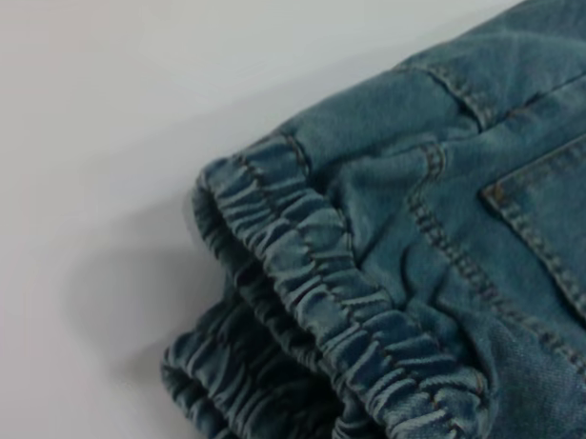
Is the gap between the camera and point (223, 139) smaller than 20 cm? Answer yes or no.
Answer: no
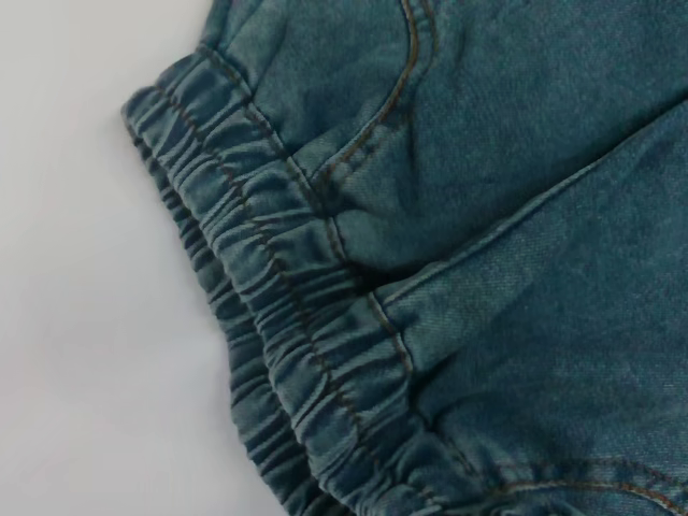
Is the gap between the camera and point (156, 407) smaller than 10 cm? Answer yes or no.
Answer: no
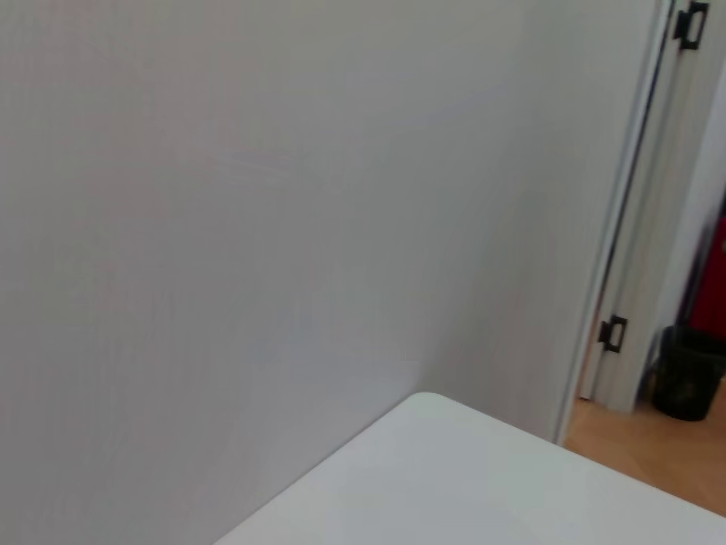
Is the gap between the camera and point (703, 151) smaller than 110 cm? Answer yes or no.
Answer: no
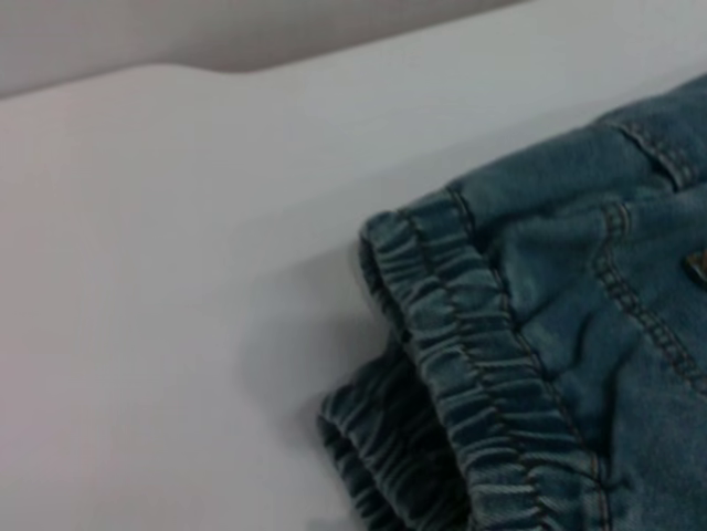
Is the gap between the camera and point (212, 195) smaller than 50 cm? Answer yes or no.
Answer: yes
